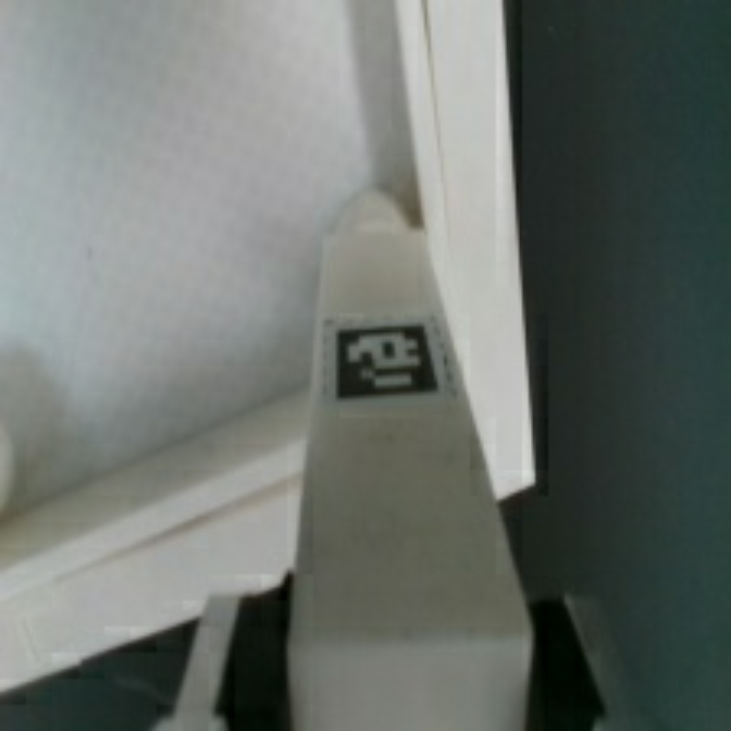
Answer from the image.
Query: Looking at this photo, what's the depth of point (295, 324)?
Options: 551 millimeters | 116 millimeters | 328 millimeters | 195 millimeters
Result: 195 millimeters
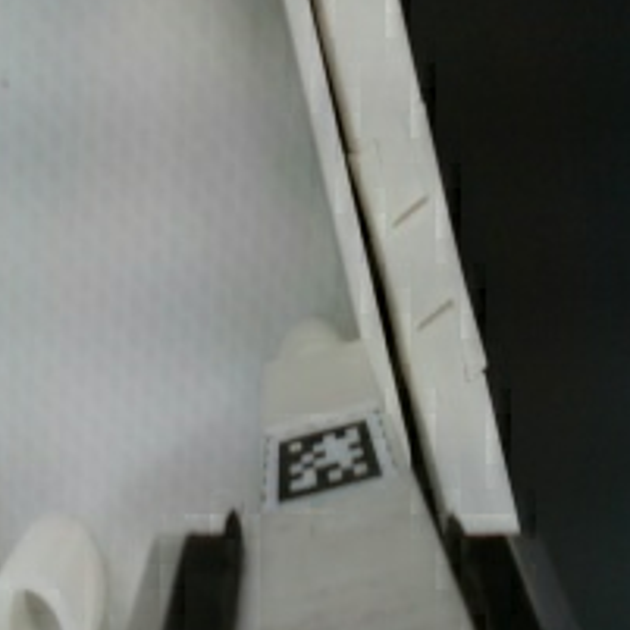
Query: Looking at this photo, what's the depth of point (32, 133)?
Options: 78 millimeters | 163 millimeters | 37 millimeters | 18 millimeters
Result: 163 millimeters
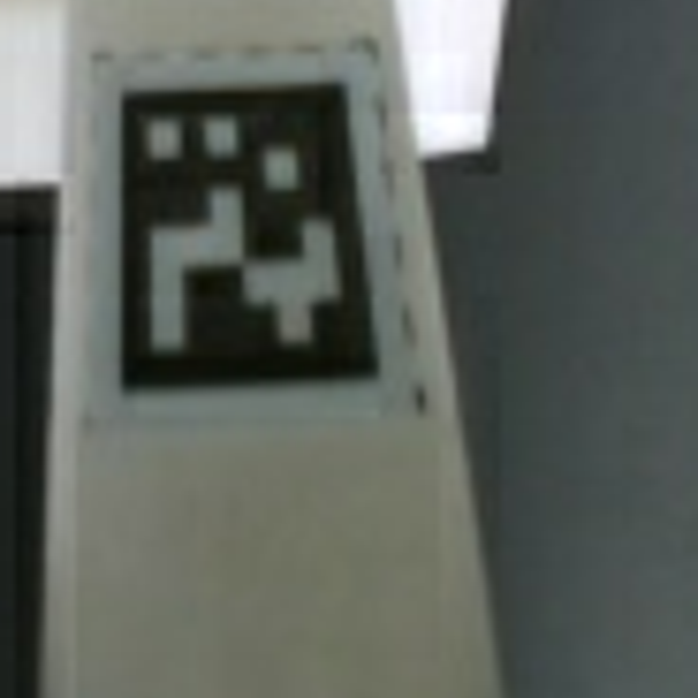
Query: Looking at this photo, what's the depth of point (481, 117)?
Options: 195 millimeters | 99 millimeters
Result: 195 millimeters
